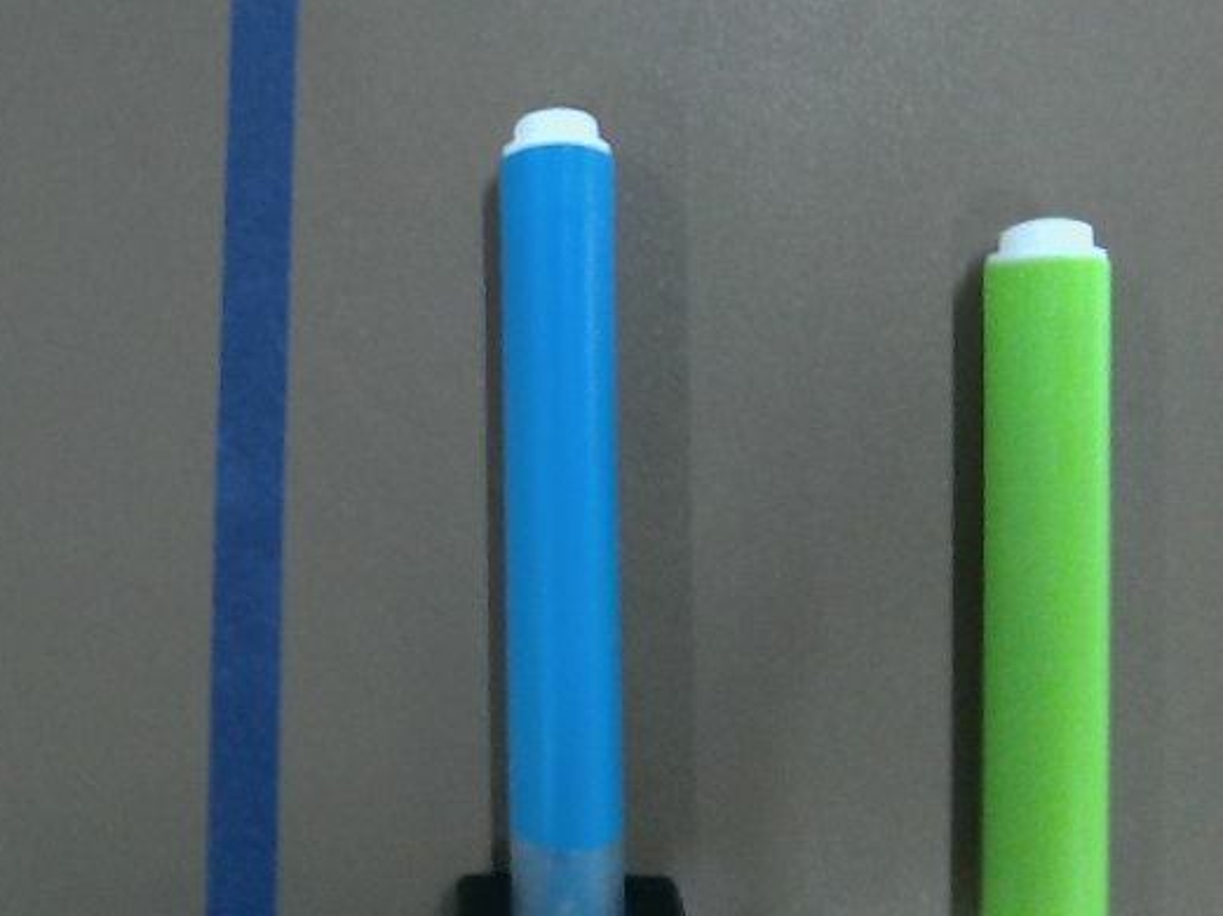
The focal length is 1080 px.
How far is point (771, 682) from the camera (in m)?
0.154
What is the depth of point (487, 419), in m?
0.158
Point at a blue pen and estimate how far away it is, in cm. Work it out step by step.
Position in the image: (564, 541)
Edges: (504, 513), (619, 511)
Span in the image = √((619 - 504)² + (513 - 511)²) = 115 px
Actual span ≈ 1.6 cm
Depth = focal length · actual span / span in the image = 1080 · 1.6 / 115 = 15.0 cm
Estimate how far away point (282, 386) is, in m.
0.159
